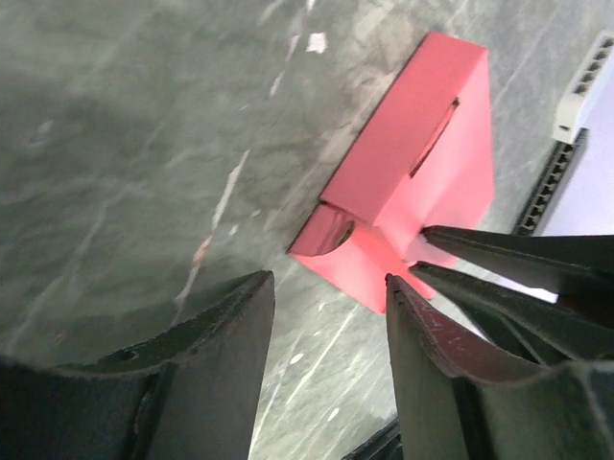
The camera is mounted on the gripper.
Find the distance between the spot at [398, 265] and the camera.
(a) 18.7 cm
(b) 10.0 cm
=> (a)
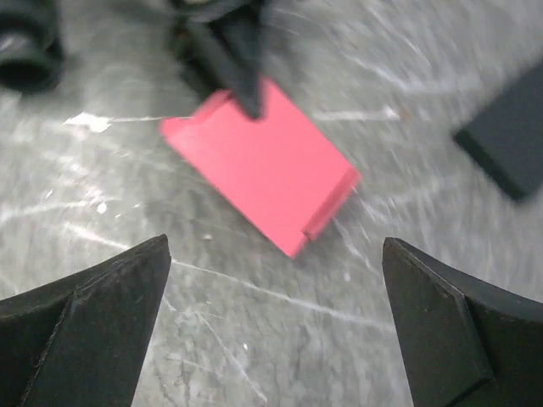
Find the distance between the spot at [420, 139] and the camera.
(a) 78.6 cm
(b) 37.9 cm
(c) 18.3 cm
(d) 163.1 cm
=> (b)
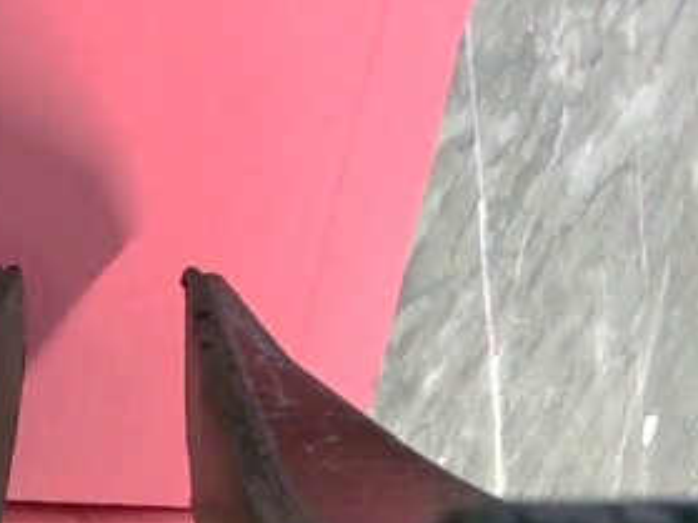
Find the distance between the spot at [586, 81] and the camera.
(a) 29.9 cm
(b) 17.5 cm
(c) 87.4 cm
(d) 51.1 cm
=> (a)
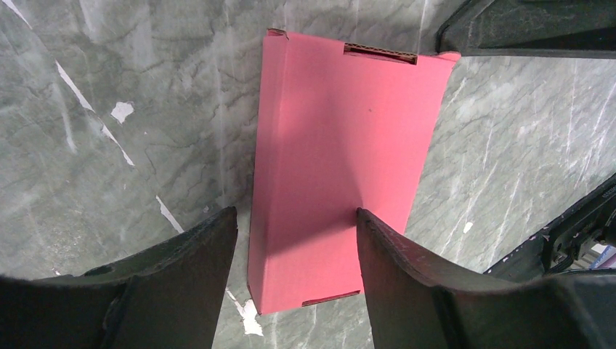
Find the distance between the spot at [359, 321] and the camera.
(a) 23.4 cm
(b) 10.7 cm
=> (a)
